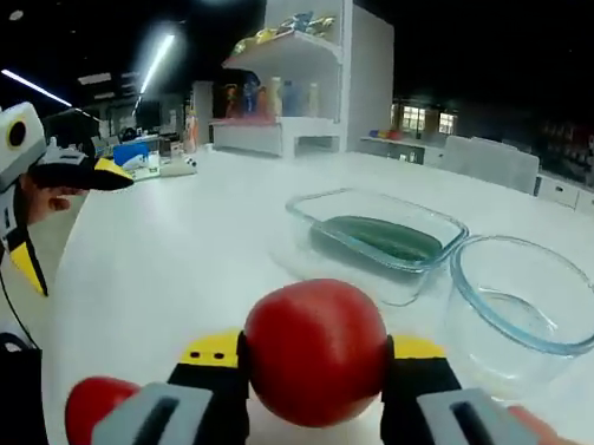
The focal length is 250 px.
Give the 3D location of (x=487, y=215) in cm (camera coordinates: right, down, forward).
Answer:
(41.8, -1.2, 43.4)

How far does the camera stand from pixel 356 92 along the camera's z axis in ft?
8.742

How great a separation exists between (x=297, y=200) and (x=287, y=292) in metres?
0.222

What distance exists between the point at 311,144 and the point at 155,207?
1065 millimetres

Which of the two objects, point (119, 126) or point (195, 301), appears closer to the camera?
point (195, 301)

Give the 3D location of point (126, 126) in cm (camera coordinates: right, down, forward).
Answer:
(-458.8, -246.9, 515.4)

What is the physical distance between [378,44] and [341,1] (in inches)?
96.00

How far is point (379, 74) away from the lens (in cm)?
285.6

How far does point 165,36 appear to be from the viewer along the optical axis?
3.092 meters

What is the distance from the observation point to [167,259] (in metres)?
0.290

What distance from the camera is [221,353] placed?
8.1 cm

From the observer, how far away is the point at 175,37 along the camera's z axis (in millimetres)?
3277

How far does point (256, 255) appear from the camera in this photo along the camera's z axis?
0.306 m

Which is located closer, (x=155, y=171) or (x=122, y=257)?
(x=122, y=257)

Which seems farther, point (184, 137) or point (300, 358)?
point (184, 137)

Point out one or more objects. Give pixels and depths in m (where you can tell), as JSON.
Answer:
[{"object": "rectangular glass container", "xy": [378, 236]}, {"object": "round glass bowl", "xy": [529, 306]}, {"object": "red tomato", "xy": [315, 351], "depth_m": 0.077}, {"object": "white table", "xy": [184, 248], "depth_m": 0.317}]

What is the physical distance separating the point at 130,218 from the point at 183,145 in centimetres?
97.4

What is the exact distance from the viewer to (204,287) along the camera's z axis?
0.243 meters
